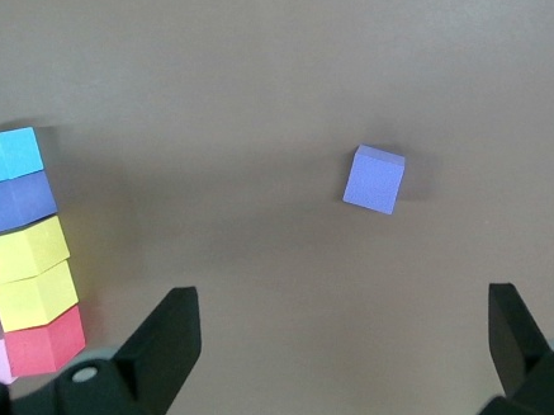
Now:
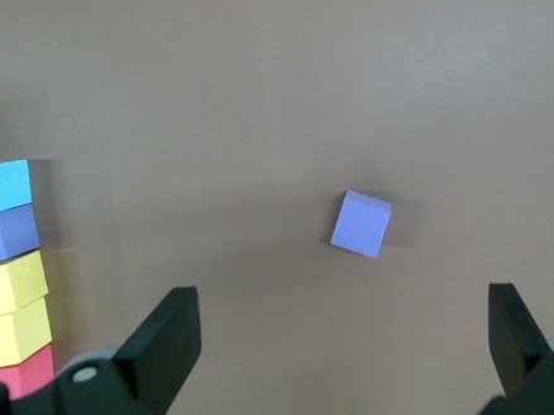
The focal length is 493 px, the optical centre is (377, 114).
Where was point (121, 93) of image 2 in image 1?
[120, 54]
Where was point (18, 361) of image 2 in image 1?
[46, 321]
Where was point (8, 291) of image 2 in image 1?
[28, 256]
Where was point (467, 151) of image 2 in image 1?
[484, 100]
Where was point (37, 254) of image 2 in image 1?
[55, 219]
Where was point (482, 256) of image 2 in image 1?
[502, 209]
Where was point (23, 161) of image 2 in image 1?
[29, 129]
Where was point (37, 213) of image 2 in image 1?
[50, 179]
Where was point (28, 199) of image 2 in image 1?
[39, 166]
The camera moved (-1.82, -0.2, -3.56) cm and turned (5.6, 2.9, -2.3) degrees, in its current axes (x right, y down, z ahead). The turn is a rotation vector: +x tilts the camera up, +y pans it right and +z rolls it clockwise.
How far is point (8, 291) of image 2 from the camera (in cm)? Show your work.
In image 1: (28, 256)
Lens distortion: small
Without the rotation = (28, 256) rotated by (-5.6, -2.9, 2.3) degrees = (-31, 301)
Disparity in x = -31 - 8 = -39 px
Pixels from centre = -31 - 377 = -408 px
Depth = (focal length * move right - pixels from centre * move ahead) / disparity = (493 * (-1.82) - (-408) * (-3.56)) / (-39) = (-897.26 - 1452.48) / (-39) = -2349.74 / (-39) = 60.2 cm
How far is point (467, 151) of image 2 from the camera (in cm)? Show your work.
In image 1: (484, 100)
Lens distortion: small
Without the rotation = (484, 100) rotated by (-5.6, -2.9, 2.3) degrees = (458, 152)
Disparity in x = 458 - 467 = -9 px, too small to triangulate
Estimated depth ≈ 65.2 cm
